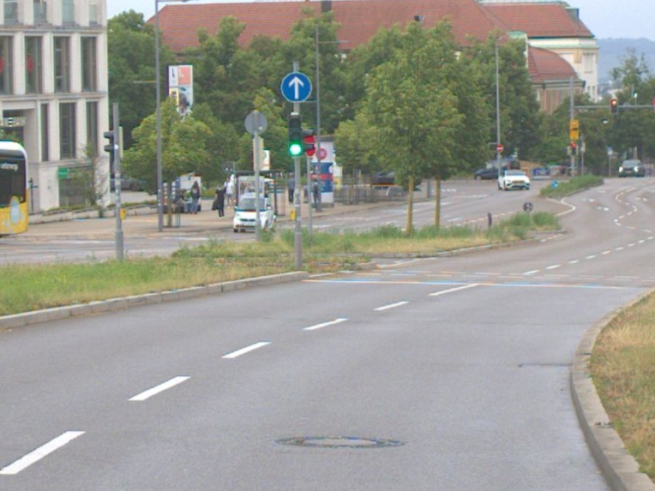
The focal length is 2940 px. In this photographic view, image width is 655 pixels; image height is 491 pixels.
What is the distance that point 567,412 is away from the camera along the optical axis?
2200 cm

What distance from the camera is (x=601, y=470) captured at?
17.4m

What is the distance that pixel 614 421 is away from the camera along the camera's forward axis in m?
19.7

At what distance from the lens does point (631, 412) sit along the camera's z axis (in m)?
20.6
